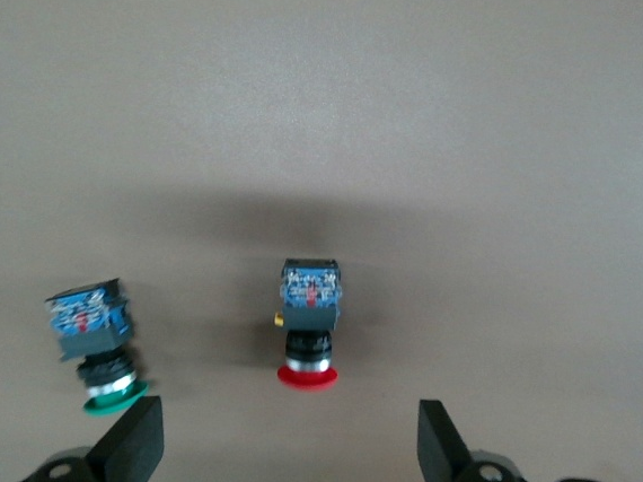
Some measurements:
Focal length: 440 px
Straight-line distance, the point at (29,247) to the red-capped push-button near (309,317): 18.2 cm.
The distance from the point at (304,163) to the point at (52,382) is 22.3 cm.
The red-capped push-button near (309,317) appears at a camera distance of 25.9 cm.
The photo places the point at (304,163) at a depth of 27.1 cm.
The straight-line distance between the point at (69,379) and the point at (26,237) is 9.9 cm.
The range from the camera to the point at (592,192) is 28.2 cm.
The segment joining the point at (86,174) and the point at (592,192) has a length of 32.1 cm.
